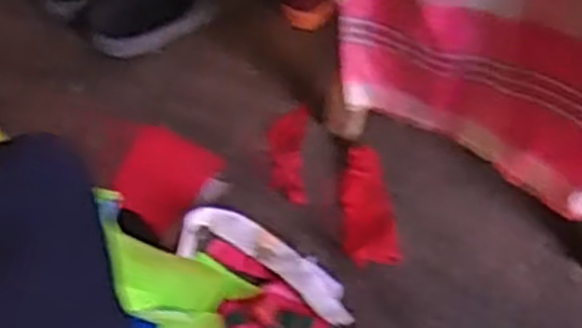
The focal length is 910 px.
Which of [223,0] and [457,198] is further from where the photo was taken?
[223,0]

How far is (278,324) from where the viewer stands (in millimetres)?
925

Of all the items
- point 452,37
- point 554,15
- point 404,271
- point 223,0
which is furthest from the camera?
point 223,0

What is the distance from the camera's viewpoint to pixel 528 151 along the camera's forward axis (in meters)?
0.853

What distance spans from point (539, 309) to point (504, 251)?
0.095 metres

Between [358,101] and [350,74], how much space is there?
3.1cm

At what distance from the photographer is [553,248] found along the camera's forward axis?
998 mm

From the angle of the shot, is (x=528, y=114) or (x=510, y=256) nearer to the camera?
(x=528, y=114)

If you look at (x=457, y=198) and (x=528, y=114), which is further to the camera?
(x=457, y=198)

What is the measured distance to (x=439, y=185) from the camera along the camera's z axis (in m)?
1.045

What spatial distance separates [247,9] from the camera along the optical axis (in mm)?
1256

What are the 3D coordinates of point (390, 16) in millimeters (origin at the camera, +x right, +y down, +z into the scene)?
(97, -142, 897)

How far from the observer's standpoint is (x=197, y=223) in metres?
0.974

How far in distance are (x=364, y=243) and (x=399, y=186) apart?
100mm

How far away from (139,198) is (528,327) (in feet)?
1.433

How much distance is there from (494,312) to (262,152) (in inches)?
12.64

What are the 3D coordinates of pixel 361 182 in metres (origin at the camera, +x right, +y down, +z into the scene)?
(0.081, 0.022, 1.043)

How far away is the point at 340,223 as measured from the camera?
100.6 cm

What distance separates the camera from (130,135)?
106.3cm

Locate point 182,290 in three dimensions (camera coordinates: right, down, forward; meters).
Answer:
(-0.057, 0.067, 0.475)

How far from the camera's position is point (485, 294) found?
3.120 ft

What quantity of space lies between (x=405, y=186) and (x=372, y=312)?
0.170m

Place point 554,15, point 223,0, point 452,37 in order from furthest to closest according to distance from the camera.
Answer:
point 223,0 → point 452,37 → point 554,15
